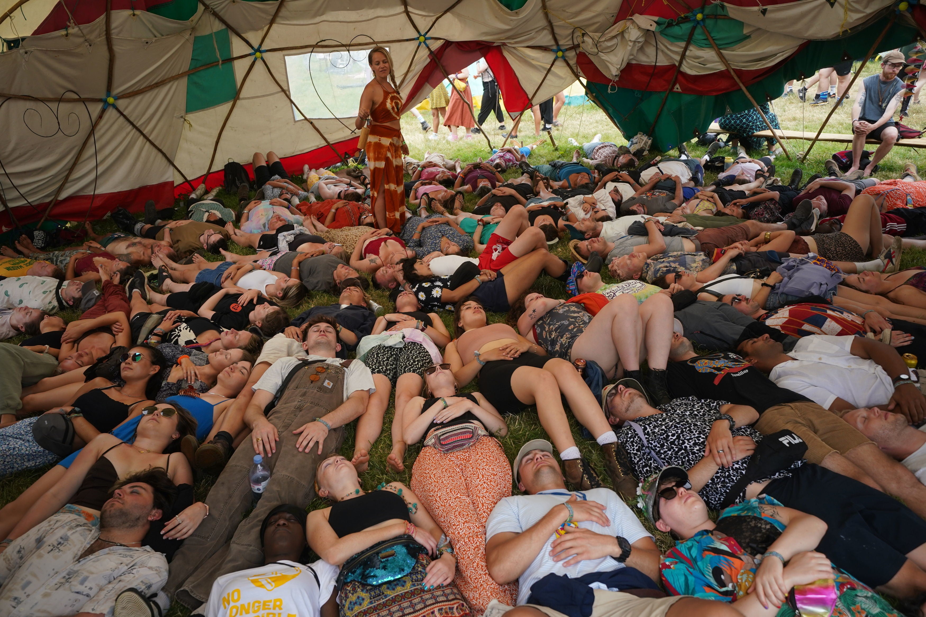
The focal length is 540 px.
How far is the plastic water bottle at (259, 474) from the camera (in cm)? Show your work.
Opposite edges: (259, 454), (254, 500)
Real size ≈ 26.7 cm
Apparent size = √((259 − 254)² + (500 − 454)²) = 46 px
Distance from the camera = focal length × real size / apparent size = 540 × 26.7 / 46 = 313.4 cm
